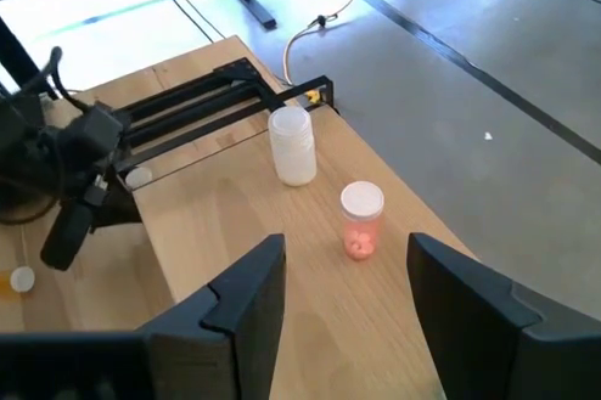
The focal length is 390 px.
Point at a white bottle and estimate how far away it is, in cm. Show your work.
Location: (290, 125)
Endpoints: (271, 149), (314, 142)
Size in pixels = sqrt((314 - 271)**2 + (149 - 142)**2) = 44 px
Actual size ~ 3.4 cm
Depth = focal length * actual size / size in pixels = 390 * 3.4 / 44 = 30.1 cm
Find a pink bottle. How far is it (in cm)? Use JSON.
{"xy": [363, 195], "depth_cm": 24.2}
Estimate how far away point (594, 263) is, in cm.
131.1
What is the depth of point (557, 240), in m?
1.371
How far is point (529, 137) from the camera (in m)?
1.669
